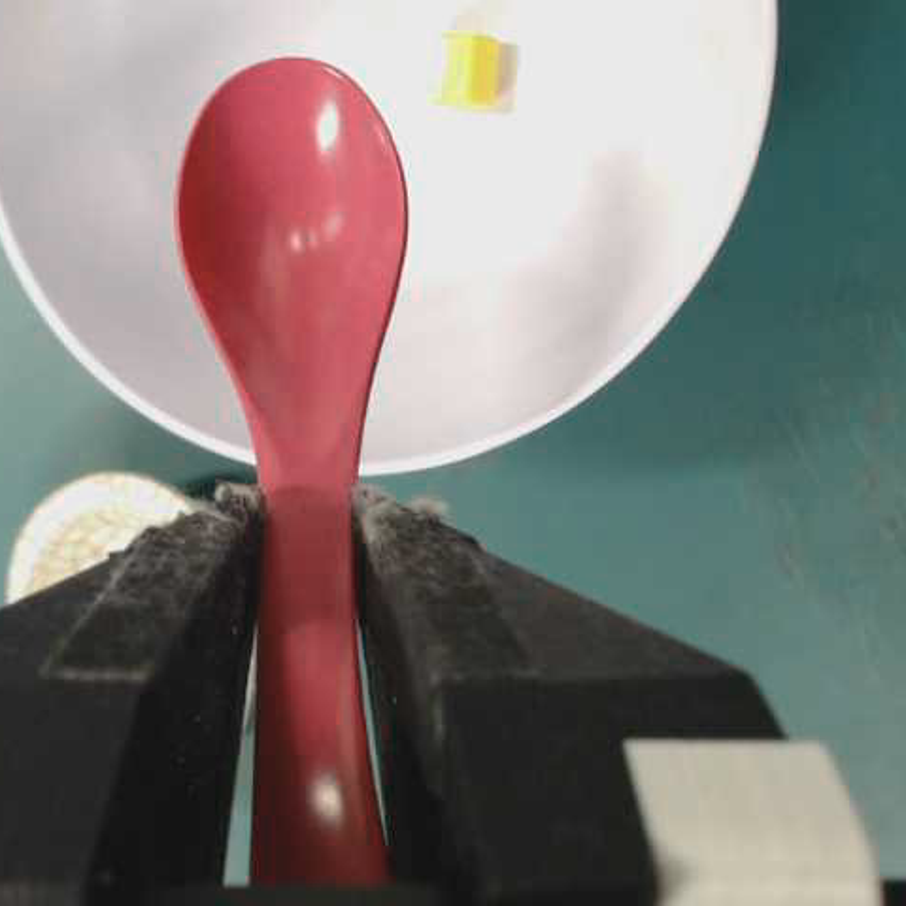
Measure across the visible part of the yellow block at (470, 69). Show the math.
Physical size ≈ 1.1 cm
Edges: (446, 67), (498, 73)
Apparent size = √((498 - 446)² + (73 - 67)²) = 52 px
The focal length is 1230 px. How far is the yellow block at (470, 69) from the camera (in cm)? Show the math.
Distance from the camera = focal length · physical size / apparent size = 1230 · 1.1 / 52 = 26.0 cm
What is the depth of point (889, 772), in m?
0.279
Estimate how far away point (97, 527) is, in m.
0.295
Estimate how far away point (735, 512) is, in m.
0.280
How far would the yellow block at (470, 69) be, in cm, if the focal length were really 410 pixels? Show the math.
Distance from the camera = focal length · physical size / apparent size = 410 · 1.1 / 52 = 8.7 cm
